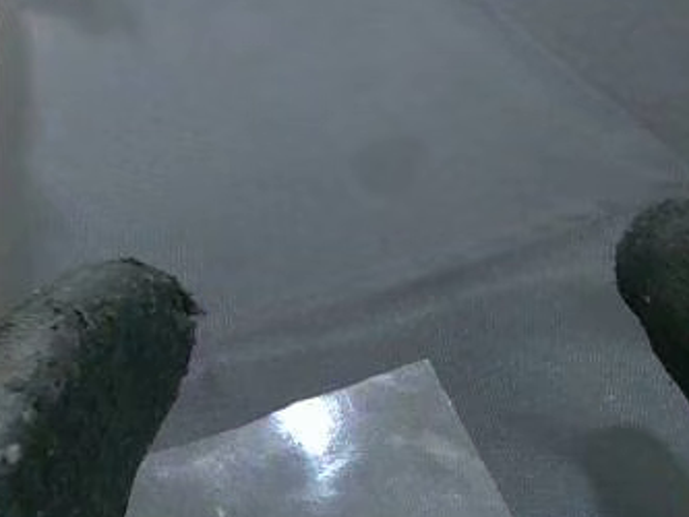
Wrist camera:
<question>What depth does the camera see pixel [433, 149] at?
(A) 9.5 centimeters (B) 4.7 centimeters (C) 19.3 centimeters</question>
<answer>C</answer>
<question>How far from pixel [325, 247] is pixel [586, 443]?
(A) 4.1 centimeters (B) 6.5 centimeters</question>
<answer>B</answer>
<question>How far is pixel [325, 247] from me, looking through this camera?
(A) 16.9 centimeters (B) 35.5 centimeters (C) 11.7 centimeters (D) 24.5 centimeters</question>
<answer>A</answer>
